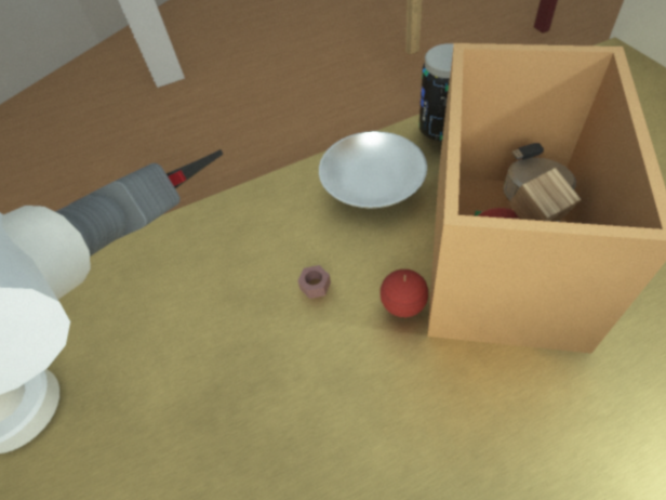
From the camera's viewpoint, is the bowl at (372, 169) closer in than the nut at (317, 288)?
nope
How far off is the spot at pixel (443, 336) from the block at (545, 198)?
0.210 m
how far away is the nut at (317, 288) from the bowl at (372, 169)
0.255 m
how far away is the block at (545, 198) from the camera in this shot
0.494 m
